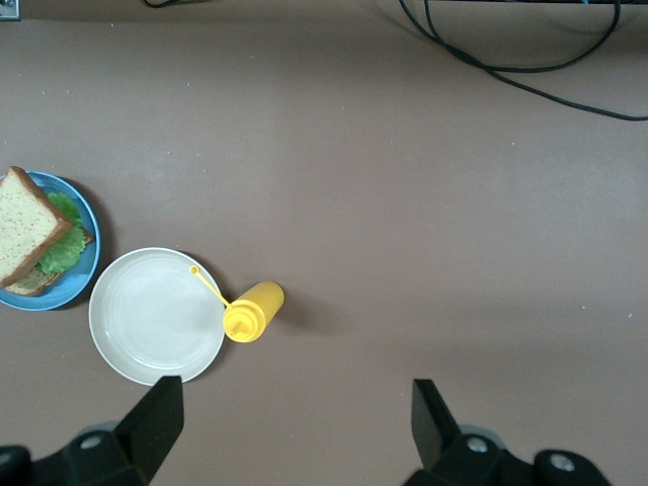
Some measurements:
How much distance lies between the point at (591, 219) and the point at (218, 243), point to point in centimeters? Best guess: 52.6 cm.
How far apart are the point at (111, 286) and the point at (148, 178) in real space, point to point in centimeters? That's roughly 16.3 cm.
Can you measure the point at (509, 140) to the point at (532, 312) in centimeters? Straight line: 24.3 cm.
Looking at this photo, what's the depth of the point at (465, 119) in centimeters? Approximately 53.8 cm.
Work out how far the point at (111, 286) is from the camera's viewpoint. [centimeters] The camera is 55.7 cm from the point at (111, 286).
From this vantage point, how far off is the point at (509, 140) in centimeters? 53.7 cm, roughly.
